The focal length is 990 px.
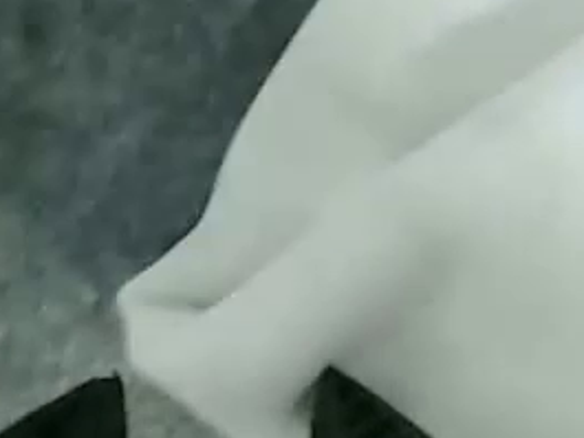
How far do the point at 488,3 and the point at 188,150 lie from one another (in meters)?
0.043

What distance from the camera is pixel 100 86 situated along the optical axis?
0.136m

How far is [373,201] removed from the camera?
136mm

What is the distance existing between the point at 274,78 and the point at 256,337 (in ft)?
0.114

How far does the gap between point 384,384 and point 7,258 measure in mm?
57

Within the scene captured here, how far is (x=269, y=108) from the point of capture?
135 millimetres

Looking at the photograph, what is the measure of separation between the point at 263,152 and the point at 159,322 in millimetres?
28

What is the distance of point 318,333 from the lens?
0.131 metres

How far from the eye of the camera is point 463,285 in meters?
0.138

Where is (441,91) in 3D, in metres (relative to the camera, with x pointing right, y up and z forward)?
(0.019, 0.017, 0.133)

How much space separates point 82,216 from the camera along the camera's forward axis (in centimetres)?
14.1

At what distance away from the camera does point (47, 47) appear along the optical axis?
135mm

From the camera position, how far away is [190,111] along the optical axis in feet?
0.448

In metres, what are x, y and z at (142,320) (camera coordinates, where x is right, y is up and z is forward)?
(-0.021, -0.015, 0.141)

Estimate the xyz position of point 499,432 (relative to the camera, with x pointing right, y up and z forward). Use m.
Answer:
(0.029, -0.030, 0.142)

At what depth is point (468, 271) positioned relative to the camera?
13.8 cm
